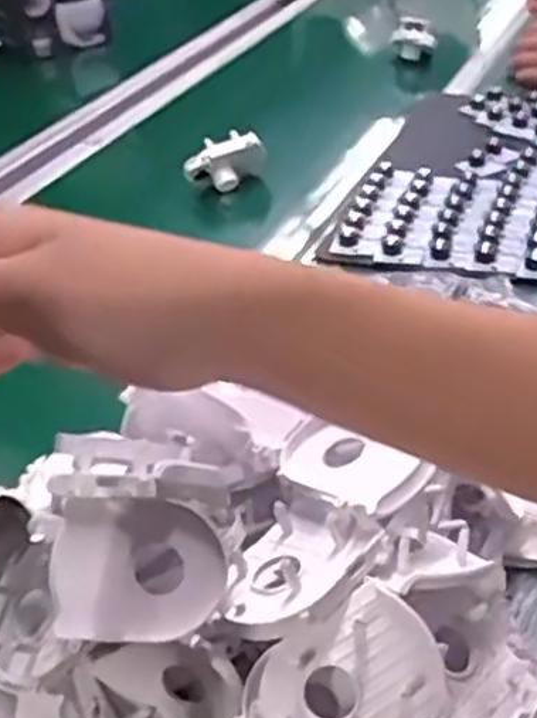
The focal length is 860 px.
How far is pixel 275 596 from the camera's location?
38.3 centimetres

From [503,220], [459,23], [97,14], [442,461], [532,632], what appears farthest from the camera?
[459,23]

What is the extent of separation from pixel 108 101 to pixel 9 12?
0.891 ft

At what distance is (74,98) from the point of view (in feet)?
5.108

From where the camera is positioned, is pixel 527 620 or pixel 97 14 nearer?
pixel 527 620

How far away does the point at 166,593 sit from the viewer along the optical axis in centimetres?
39.4

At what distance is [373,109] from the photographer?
140.1cm

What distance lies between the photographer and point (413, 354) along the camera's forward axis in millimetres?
308

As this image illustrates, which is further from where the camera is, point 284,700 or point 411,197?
point 411,197

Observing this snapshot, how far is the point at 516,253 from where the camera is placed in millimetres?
815

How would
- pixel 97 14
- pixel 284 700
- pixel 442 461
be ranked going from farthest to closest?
pixel 97 14, pixel 284 700, pixel 442 461

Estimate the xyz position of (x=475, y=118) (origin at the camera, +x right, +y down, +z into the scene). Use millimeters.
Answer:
(264, -304, 1116)

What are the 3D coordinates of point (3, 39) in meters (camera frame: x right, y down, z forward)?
(-0.461, -0.555, 1.596)

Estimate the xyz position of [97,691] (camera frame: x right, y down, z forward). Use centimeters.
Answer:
(-8.6, 16.7, 42.4)

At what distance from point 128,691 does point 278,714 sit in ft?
0.295

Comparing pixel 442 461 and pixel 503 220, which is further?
pixel 503 220

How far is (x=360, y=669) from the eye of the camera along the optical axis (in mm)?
374

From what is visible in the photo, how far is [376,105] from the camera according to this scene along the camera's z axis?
1.393 meters

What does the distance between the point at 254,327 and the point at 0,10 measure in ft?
4.761

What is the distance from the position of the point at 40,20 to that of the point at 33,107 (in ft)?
0.900

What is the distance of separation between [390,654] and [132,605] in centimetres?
12.1

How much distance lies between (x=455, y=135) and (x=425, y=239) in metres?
0.348

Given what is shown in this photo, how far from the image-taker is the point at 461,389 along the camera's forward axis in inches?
12.46
